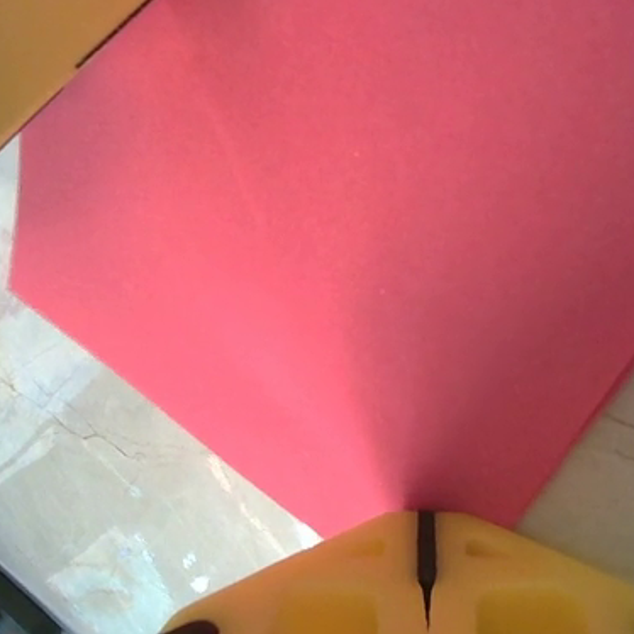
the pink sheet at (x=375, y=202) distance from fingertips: 0.050 m
